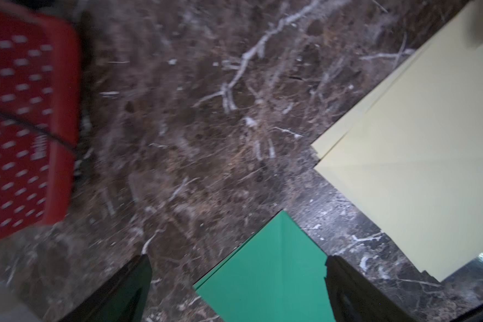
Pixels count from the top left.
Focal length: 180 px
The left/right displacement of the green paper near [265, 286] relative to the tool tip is 4.2 cm to the right.
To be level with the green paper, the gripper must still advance 9.8 cm.
